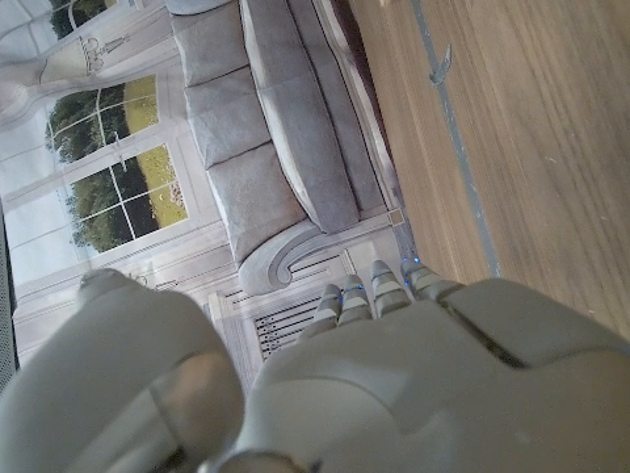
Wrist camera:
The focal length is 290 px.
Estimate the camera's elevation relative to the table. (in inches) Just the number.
5.0
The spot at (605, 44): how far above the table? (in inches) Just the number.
0.0
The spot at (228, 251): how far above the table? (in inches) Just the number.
13.6
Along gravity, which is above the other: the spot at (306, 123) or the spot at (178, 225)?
spot at (178, 225)
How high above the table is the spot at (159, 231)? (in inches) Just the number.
18.9
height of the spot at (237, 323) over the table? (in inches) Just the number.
13.6
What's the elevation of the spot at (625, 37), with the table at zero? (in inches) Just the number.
0.0
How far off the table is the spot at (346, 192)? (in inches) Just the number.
3.8
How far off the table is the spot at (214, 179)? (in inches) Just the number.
13.4
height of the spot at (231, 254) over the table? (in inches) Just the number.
13.4
